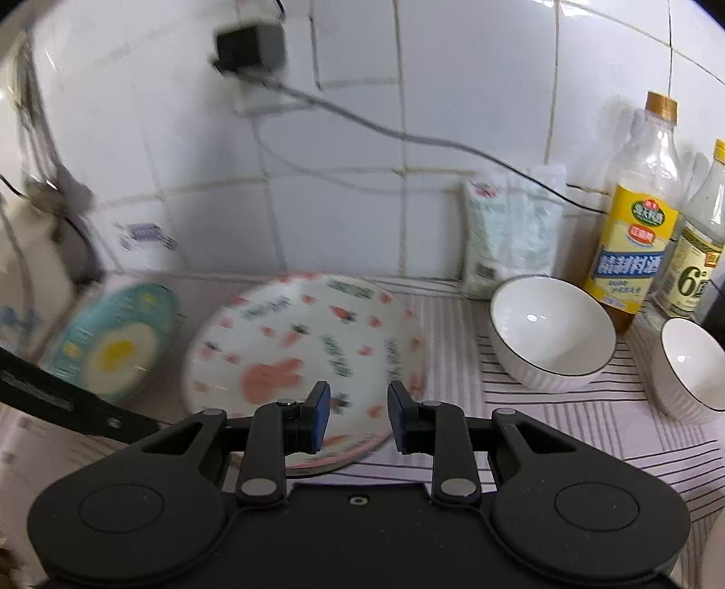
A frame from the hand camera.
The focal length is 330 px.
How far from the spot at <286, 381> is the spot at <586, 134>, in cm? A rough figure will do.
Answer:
38 cm
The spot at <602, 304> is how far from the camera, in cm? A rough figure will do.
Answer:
30 cm
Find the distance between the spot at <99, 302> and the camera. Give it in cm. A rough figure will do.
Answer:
36 cm
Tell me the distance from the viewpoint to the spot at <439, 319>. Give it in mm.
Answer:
343 mm
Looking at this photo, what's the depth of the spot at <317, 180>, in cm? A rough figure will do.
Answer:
34 cm
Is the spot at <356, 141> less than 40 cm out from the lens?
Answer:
yep
